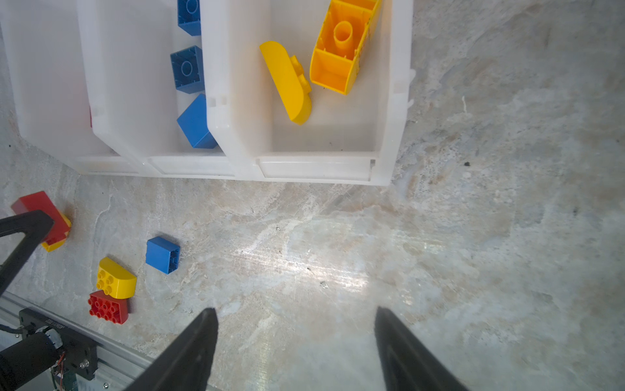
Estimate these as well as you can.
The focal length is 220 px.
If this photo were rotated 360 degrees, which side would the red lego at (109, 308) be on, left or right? left
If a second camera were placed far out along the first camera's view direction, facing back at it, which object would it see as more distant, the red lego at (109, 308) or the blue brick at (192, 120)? the blue brick
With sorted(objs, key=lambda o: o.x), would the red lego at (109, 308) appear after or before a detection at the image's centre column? before
